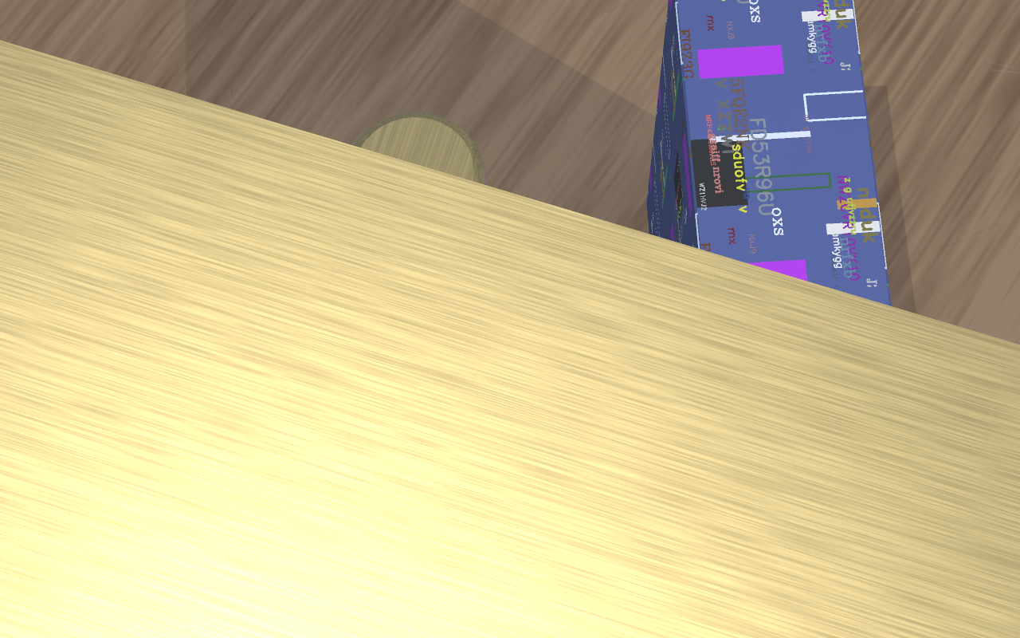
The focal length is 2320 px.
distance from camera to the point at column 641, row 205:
100.9 cm
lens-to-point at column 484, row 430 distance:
39.2 cm
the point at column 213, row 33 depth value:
104.0 cm
